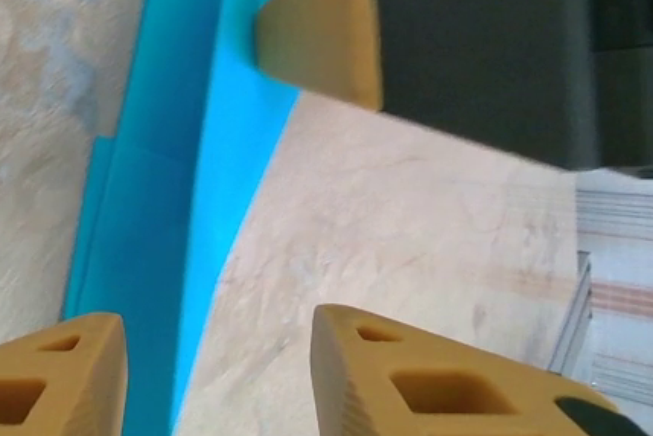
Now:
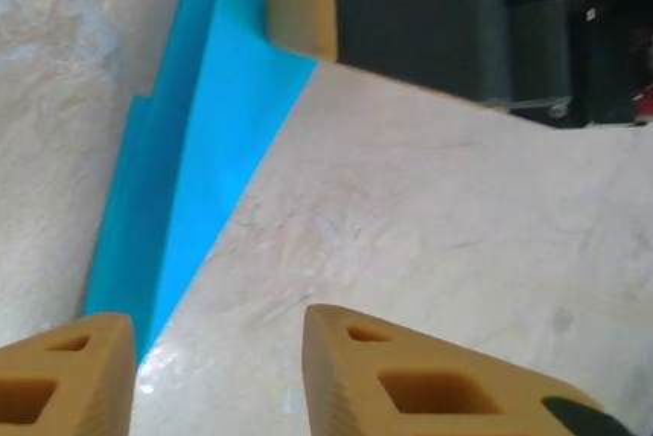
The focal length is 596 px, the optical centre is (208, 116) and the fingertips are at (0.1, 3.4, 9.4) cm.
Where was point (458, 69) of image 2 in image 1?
[538, 129]
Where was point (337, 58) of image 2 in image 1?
[381, 107]
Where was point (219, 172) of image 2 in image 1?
[214, 230]
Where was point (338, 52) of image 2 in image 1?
[382, 99]
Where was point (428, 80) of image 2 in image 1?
[496, 139]
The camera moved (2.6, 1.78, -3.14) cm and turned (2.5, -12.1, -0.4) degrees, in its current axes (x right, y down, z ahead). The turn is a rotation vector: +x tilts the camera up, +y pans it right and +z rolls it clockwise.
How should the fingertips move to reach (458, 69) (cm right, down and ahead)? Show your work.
In image 1: (538, 129)
Lens distortion: small
Corrected for the turn = (538, 129) rotated by (-2.5, 12.1, 0.4) degrees = (728, 163)
Parallax in x = 728 - 458 = 270 px
Pixels from centre = 728 - 208 = 520 px
Depth = (focal length * move right - pixels from centre * move ahead) / parallax = (596 * 2.6 - 520 * (-3.14)) / 270 = (1549.6 - (-1632.8)) / 270 = 3182.4 / 270 = 11.8 cm
Right of the camera = (x - centre x) * depth / focal length = (458 - 208) * 11.8 / 596 = 4.9 cm
Down from the camera = (y - centre y) * depth / focal length = (69 - 116) * 11.8 / 596 = -0.9 cm
From the fingertips = (right, down, depth) - fingertips = (4.9, -0.9, 11.8) - (0.1, 3.4, 9.4) = (4.8, -4.3, 2.4) cm
Would closing now pinch that exact spot? no
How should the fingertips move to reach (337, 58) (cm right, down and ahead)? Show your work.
In image 1: (381, 107)
Lens distortion: small
Corrected for the turn = (381, 107) rotated by (-2.5, 12.1, 0.4) degrees = (529, 135)
Parallax in x = 529 - 337 = 192 px
Pixels from centre = 529 - 208 = 321 px
Depth = (focal length * move right - pixels from centre * move ahead) / parallax = (596 * 2.6 - 321 * (-3.14)) / 192 = (1549.6 - (-1007.94)) / 192 = 2557.54 / 192 = 13.3 cm
Right of the camera = (x - centre x) * depth / focal length = (337 - 208) * 13.3 / 596 = 2.9 cm
Down from the camera = (y - centre y) * depth / focal length = (58 - 116) * 13.3 / 596 = -1.3 cm
From the fingertips = (right, down, depth) - fingertips = (2.9, -1.3, 13.3) - (0.1, 3.4, 9.4) = (2.8, -4.7, 3.9) cm
Would closing now pinch that exact spot? no
